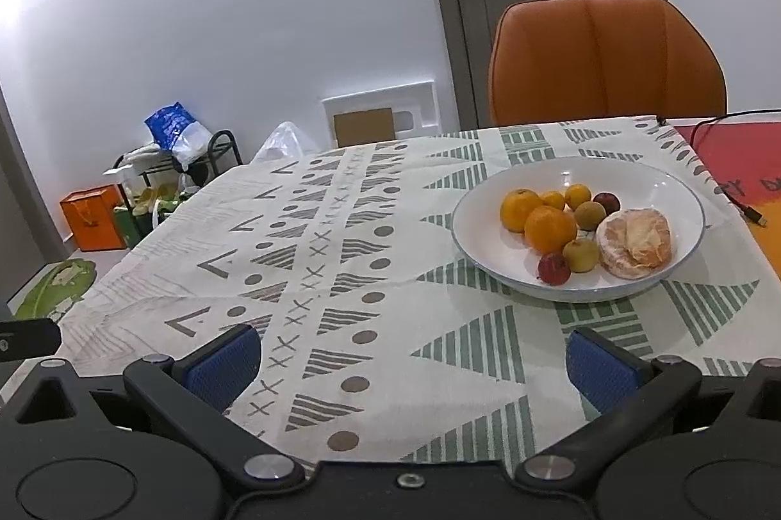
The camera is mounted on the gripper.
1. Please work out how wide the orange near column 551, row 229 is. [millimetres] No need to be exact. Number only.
39
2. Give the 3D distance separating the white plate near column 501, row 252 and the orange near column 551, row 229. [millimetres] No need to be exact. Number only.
50
